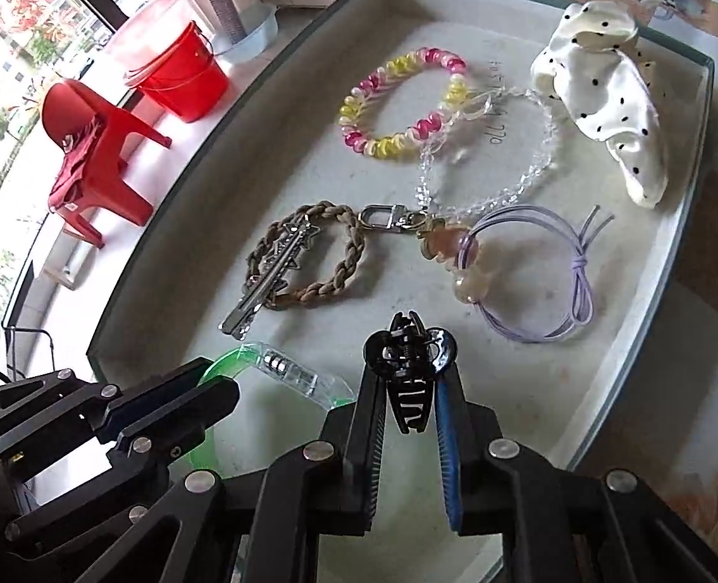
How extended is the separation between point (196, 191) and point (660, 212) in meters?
0.219

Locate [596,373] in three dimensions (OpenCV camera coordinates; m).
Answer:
(0.084, 0.031, 0.119)

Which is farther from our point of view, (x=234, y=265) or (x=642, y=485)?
(x=234, y=265)

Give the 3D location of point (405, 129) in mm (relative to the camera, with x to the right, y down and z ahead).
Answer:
(21, -78, 175)

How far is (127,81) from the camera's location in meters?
1.054

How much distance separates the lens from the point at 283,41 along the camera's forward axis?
125.0cm

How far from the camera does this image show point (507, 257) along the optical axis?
142 millimetres

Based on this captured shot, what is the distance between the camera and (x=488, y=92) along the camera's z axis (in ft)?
0.532

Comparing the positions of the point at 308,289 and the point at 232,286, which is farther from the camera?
the point at 232,286

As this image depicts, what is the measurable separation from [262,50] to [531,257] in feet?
5.055

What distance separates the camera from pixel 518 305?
13.6cm

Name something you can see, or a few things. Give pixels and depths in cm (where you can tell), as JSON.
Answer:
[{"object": "green plastic bangle", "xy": [222, 363]}, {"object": "white dotted scrunchie", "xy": [608, 101], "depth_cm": 10.3}, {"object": "pink-yellow bead bracelet", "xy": [399, 101]}, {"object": "purple hair tie", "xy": [544, 278]}, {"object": "shallow grey tray", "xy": [693, 152], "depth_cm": 9.7}]

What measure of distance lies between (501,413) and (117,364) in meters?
0.198

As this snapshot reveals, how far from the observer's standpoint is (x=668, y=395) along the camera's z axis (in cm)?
10.8

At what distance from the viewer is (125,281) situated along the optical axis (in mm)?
180

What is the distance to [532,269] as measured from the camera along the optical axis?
13.7cm

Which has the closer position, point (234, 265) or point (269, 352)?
point (269, 352)

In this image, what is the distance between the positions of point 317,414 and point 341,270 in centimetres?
5.9
